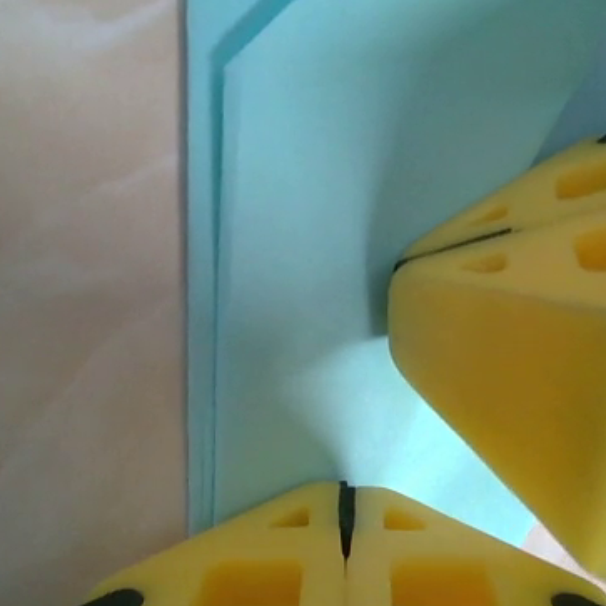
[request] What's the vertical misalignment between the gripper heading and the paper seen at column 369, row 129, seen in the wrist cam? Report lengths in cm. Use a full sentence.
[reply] In the end effector's frame, the paper seen at column 369, row 129's up/down displacement from the approach line is 5.3 cm up.
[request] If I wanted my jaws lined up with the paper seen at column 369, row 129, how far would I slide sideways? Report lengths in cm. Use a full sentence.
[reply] The lateral offset of the paper seen at column 369, row 129 from the gripper fingertips is 0.3 cm right.
